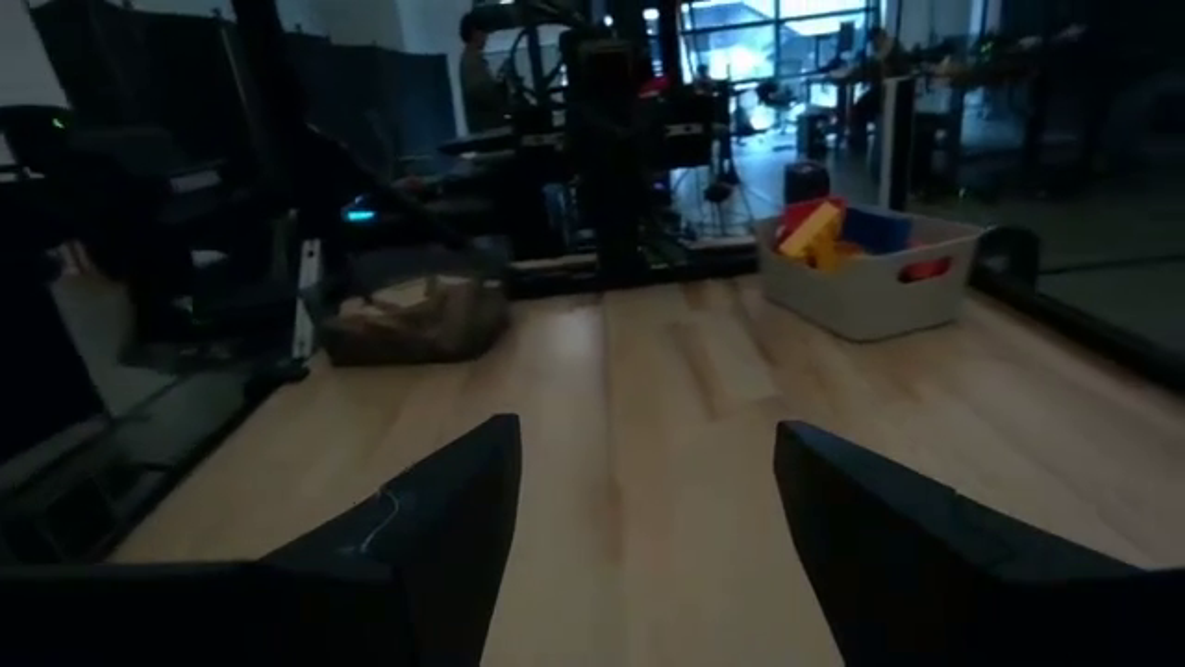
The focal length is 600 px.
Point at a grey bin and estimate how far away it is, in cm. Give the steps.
Position in the image: (858, 299)
Edge pixels: (761, 281), (966, 276)
Apparent size = sqrt((966 - 761)^2 + (281 - 276)^2) = 205 px
Actual size: about 19.3 cm
Depth = focal length * actual size / apparent size = 600 * 19.3 / 205 = 56.5 cm
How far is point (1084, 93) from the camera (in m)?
4.135
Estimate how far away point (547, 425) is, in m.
0.477
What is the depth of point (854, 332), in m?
0.541
